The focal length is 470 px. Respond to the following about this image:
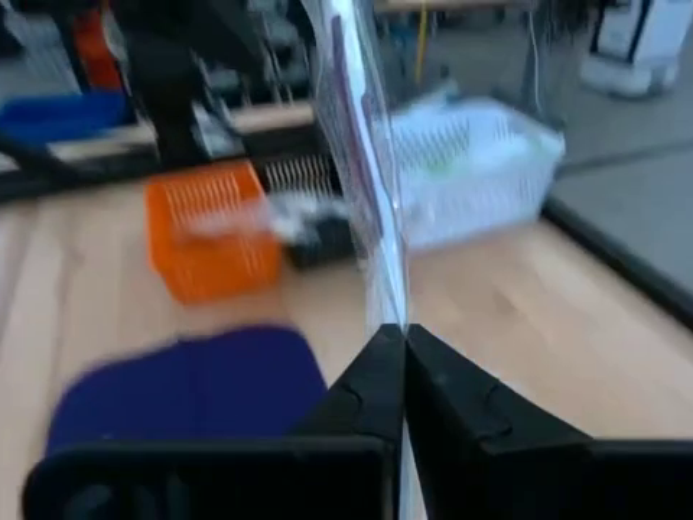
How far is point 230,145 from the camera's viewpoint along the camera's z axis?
63.7 cm

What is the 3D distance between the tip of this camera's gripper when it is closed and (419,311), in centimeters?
30.2

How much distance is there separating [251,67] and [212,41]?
0.021 meters

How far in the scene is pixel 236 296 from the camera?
0.427m

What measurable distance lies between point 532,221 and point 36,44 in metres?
2.622

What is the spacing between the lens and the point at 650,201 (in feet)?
7.032

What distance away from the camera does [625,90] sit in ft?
10.439

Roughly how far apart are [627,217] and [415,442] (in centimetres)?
231.7

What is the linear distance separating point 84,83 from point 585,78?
3288mm

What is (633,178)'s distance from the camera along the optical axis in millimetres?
2321

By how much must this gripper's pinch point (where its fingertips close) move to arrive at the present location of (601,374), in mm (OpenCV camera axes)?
(179, 67, 236)

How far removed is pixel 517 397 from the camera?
0.068 meters

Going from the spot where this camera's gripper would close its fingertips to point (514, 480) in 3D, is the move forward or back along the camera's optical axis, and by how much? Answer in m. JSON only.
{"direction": "back", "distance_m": 0.062}

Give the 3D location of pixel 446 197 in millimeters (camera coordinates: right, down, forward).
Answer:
(94, -59, 436)

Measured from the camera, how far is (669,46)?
10.168ft

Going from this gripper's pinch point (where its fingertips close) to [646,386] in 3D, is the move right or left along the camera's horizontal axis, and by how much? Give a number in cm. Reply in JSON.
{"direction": "right", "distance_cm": 20.7}

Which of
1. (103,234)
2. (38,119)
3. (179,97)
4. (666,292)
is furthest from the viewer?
(38,119)

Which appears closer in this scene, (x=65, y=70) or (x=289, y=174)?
(x=289, y=174)

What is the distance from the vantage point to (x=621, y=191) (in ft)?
7.286

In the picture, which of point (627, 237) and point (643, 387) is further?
point (627, 237)

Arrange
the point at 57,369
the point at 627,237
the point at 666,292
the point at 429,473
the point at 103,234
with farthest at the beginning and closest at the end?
the point at 627,237, the point at 103,234, the point at 666,292, the point at 57,369, the point at 429,473

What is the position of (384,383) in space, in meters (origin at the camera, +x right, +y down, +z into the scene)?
(0.006, 0.020, 0.074)

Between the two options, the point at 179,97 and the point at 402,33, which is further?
the point at 402,33

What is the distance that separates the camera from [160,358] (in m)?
0.369

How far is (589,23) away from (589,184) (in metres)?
1.670

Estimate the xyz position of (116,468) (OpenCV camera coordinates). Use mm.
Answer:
(-17, 16, 35)

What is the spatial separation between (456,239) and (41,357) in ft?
1.275
